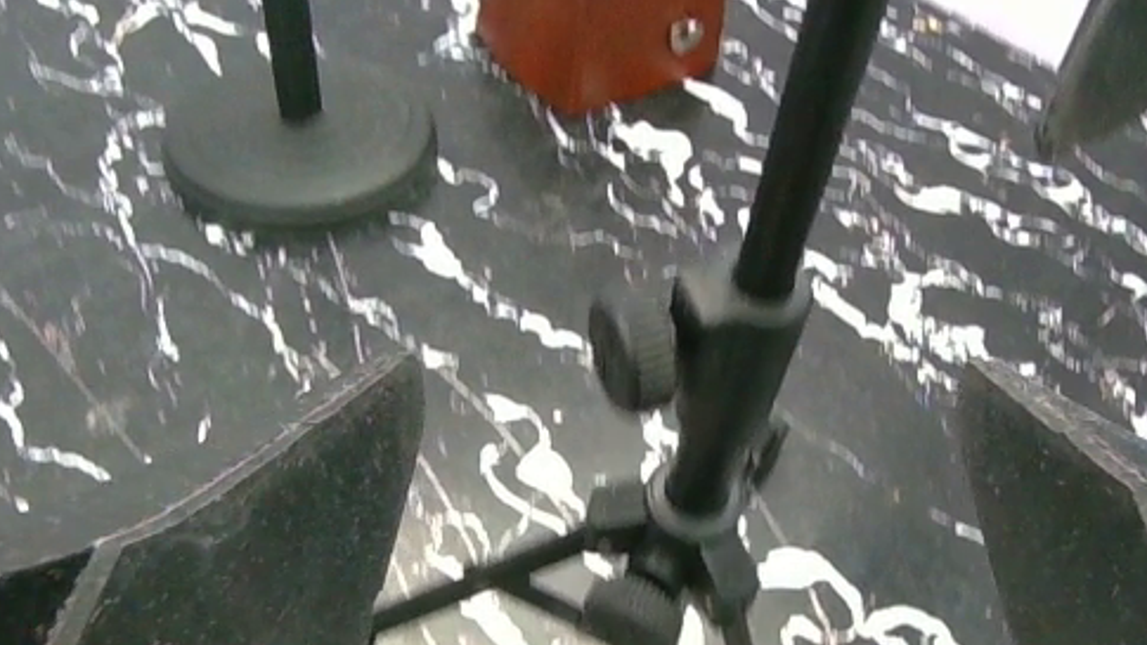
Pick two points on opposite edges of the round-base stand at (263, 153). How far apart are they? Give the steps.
Actual size ≈ 10.6 cm
Edge pixels: (164, 163), (437, 136)
Size in pixels = √((437 − 164)² + (163 − 136)²) = 274 px
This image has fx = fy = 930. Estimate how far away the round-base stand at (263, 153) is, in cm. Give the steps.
Depth = focal length × actual size / size in pixels = 930 × 10.6 / 274 = 36.0 cm
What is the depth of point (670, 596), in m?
0.198
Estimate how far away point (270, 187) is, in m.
0.359
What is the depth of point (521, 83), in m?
0.461
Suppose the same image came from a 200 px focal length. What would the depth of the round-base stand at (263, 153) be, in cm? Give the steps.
Depth = focal length × actual size / size in pixels = 200 × 10.6 / 274 = 7.7 cm
